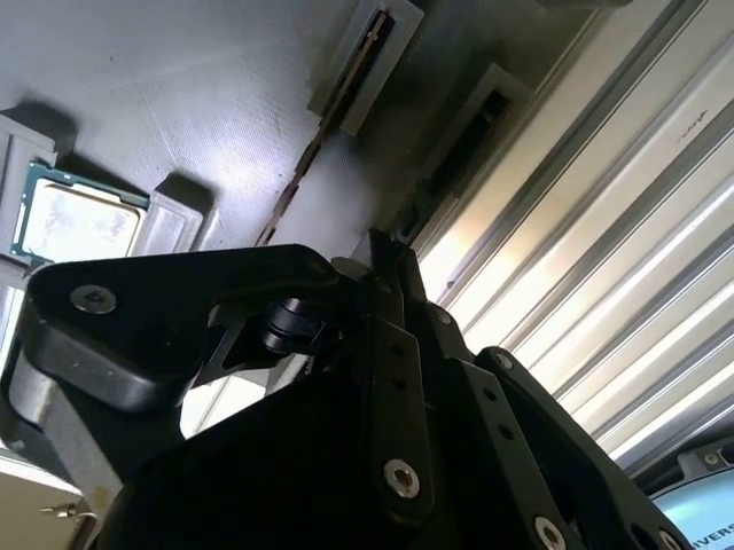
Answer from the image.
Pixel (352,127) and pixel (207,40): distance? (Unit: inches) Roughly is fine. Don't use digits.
Two inches
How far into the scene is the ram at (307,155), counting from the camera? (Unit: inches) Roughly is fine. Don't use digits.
Six inches
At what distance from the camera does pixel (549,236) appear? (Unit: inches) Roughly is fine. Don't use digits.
Seven inches
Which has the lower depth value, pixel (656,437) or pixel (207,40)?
Pixel (207,40)
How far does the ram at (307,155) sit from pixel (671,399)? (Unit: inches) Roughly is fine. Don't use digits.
Eight inches
